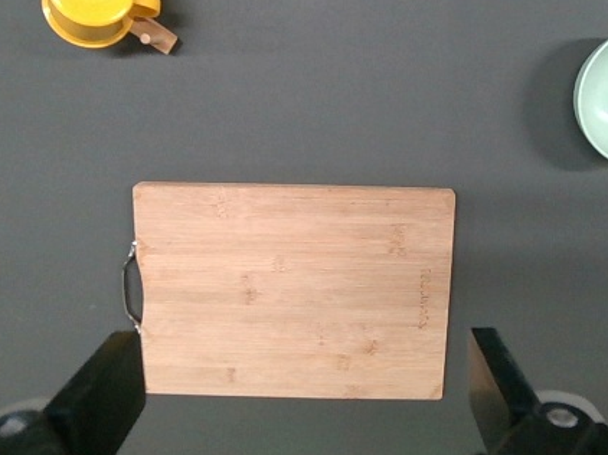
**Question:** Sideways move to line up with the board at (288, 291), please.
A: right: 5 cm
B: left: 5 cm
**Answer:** B

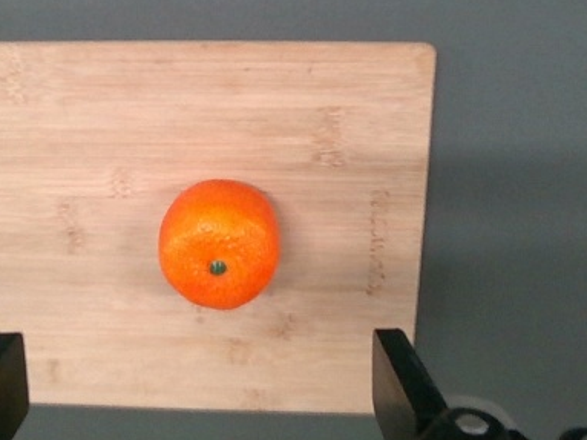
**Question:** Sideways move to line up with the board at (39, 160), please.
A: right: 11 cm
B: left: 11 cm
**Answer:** B

